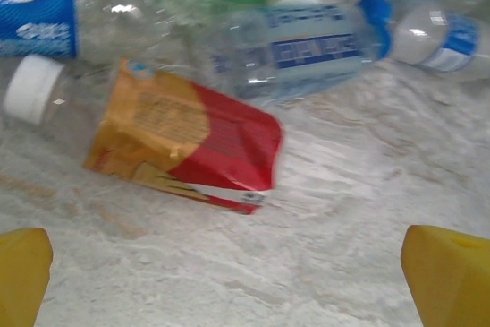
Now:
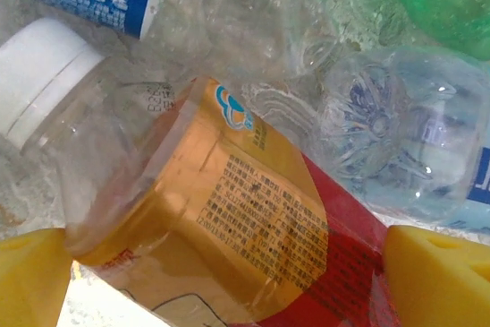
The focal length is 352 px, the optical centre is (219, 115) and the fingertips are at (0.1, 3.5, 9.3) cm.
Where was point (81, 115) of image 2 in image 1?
[62, 95]
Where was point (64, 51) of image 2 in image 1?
[44, 66]
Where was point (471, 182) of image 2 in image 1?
[274, 61]
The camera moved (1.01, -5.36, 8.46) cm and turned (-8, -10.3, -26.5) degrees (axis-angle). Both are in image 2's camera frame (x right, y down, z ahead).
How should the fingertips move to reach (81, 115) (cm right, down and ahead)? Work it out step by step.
Same point in image 1: (62, 95)
Lens distortion: small
With the camera's turn undone = (62, 95) rotated by (8, 10.3, 26.5) degrees = (163, -4)
Disparity in y = -4 - 115 = -119 px
Pixels from centre = -4 - 115 = -119 px
Depth = (focal length · move down - pixels from centre · move ahead) / disparity = (352 · (-5.36) - (-119) · 8.46) / (-119) = (-1886.72 - (-1006.74)) / (-119) = -879.98 / (-119) = 7.4 cm
Right of the camera = (x - centre x) · depth / focal length = (81 - 219) · 7.4 / 352 = -2.9 cm
Down from the camera = (y - centre y) · depth / focal length = (115 - 115) · 7.4 / 352 = 0.0 cm
From the fingertips = (right, down, depth) - fingertips = (-2.9, 0.0, 7.4) - (0.1, 3.5, 9.3) = (-3.0, -3.5, -1.9) cm
Between the fingers? no
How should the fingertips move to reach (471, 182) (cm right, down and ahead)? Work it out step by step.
Same point in image 1: (274, 61)
Lens distortion: small
With the camera's turn undone = (274, 61) rotated by (8, 10.3, 26.5) degrees = (374, 55)
Disparity in y = 55 - 182 = -127 px
Pixels from centre = 55 - 115 = -60 px
Depth = (focal length · move down - pixels from centre · move ahead) / disparity = (352 · (-5.36) - (-60) · 8.46) / (-127) = (-1886.72 - (-507.6)) / (-127) = -1379.12 / (-127) = 10.9 cm
Right of the camera = (x - centre x) · depth / focal length = (471 - 219) · 10.9 / 352 = 7.8 cm
Down from the camera = (y - centre y) · depth / focal length = (182 - 115) · 10.9 / 352 = 2.1 cm
From the fingertips = (right, down, depth) - fingertips = (7.8, 2.1, 10.9) - (0.1, 3.5, 9.3) = (7.7, -1.4, 1.6) cm
Between the fingers? no
